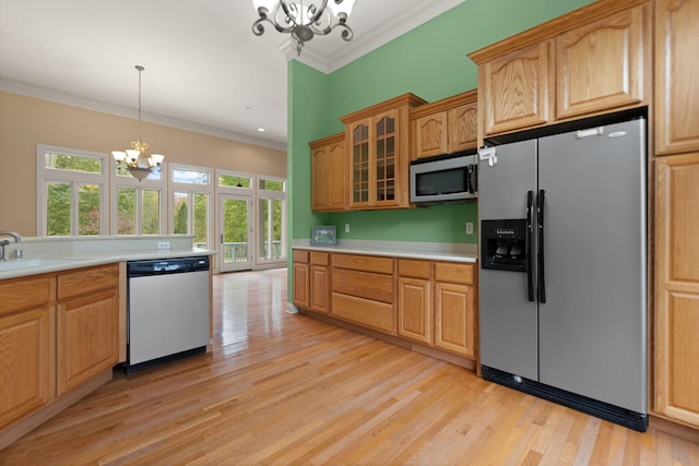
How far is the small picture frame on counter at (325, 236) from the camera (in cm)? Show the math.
Edges: (310, 236), (337, 236)
Actual size: about 37.1 cm
Size in pixels = 337 - 310 = 27 px
Focal length: about 320 px
Distance = focal length * actual size / size in pixels = 320 * 37.1 / 27 = 439.7 cm
